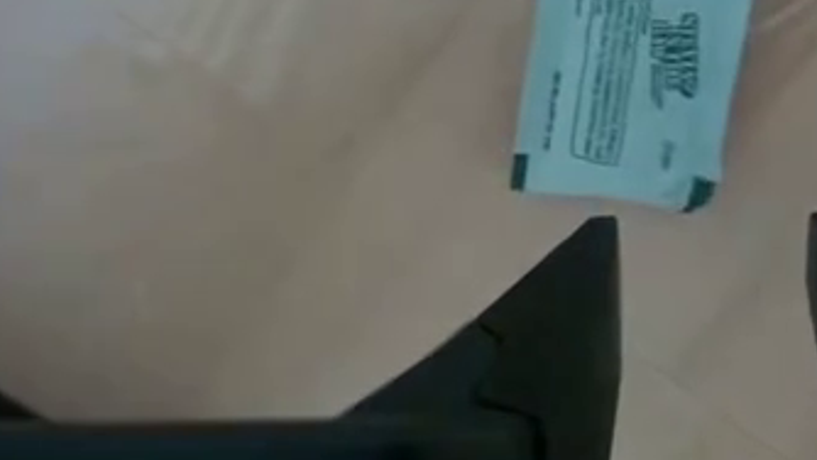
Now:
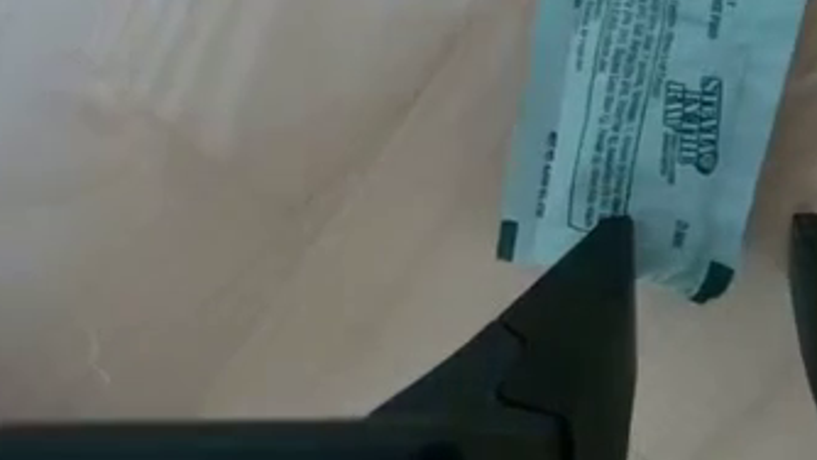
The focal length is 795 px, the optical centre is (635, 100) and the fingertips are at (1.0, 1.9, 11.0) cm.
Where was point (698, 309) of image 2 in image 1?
[685, 218]
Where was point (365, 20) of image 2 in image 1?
out of view
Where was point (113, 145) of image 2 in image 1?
[159, 97]
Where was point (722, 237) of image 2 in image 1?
[704, 155]
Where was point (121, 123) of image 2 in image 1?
[167, 75]
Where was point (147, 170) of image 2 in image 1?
[193, 118]
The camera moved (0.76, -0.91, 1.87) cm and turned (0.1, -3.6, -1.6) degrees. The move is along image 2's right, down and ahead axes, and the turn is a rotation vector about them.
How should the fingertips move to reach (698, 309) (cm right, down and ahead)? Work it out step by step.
Same point in image 1: (685, 218)
Lens distortion: small
Corrected for the turn = (685, 218) rotated by (-0.1, 3.6, 1.6) degrees = (732, 222)
Parallax in y = 222 - 309 = -87 px
Pixels from centre = 222 - 100 = 122 px
Depth = (focal length * move down - pixels from centre * move ahead) / parallax = (795 * (-0.91) - 122 * 1.87) / (-87) = (-723.45 - 228.14) / (-87) = -951.59 / (-87) = 10.9 cm
Right of the camera = (x - centre x) * depth / focal length = (698 - 635) * 10.9 / 795 = 0.9 cm
Down from the camera = (y - centre y) * depth / focal length = (309 - 100) * 10.9 / 795 = 2.9 cm
Offset = (right, down, depth) - fingertips = (0.9, 2.9, 10.9) - (1.0, 1.9, 11.0) = (-0.1, 1.0, -0.1) cm
If I closed now, would that point be between the fingertips? yes
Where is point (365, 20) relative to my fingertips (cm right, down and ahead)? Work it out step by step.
Same point in image 1: out of view, so can't triangulate
Depth ≈ 10.6 cm
Right of the camera = (x - centre x) * depth / focal length = (365 - 635) * 10.6 / 795 = -3.6 cm
Down from the camera = (y - centre y) * depth / focal length = (20 - 100) * 10.6 / 795 = -1.1 cm
Offset = (right, down, depth) - fingertips = (-3.6, -1.1, 10.6) - (1.0, 1.9, 11.0) = (-4.6, -3.0, -0.4) cm
If I closed now, would that point be between the fingertips? no
